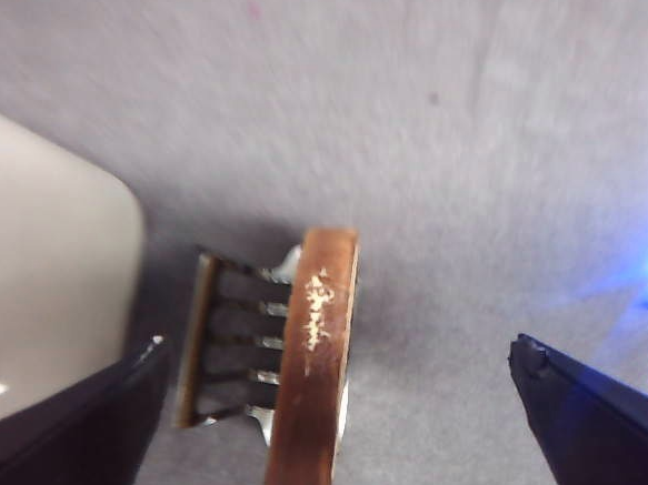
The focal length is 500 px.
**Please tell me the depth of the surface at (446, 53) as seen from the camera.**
30.3 cm

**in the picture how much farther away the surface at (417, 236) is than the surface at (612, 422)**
19.6 cm

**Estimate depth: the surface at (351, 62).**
31.3 cm

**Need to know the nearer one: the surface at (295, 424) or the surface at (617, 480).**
the surface at (617, 480)

